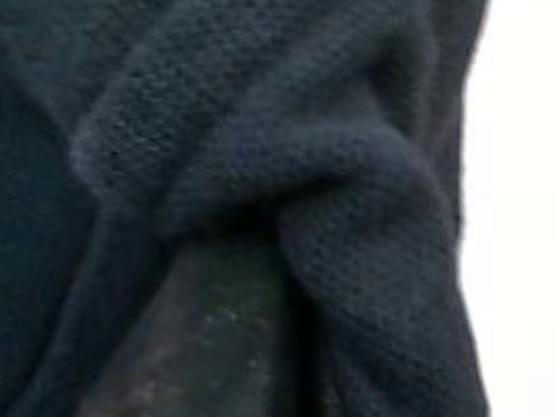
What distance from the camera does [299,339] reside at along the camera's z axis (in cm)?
6.9

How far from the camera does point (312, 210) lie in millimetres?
68

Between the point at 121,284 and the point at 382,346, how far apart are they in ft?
0.13

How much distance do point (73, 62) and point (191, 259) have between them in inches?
0.85

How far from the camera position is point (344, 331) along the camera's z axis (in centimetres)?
6.7

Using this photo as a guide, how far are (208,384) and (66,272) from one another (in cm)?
4.9

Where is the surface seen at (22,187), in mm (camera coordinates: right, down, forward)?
(-29, -2, 103)

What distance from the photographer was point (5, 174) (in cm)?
10.2

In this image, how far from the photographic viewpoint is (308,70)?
6.8 centimetres

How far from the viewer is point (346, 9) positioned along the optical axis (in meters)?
0.07

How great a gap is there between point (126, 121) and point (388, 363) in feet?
0.09

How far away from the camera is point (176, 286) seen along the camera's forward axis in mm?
69

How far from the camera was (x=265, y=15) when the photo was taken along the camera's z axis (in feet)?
0.22

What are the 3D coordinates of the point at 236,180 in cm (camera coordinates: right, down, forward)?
(-0.3, -0.2, 6.8)

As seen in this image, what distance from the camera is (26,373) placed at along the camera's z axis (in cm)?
11.2

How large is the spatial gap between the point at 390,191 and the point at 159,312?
0.02 meters

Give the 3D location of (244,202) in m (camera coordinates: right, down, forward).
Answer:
(-0.003, -0.001, 0.070)
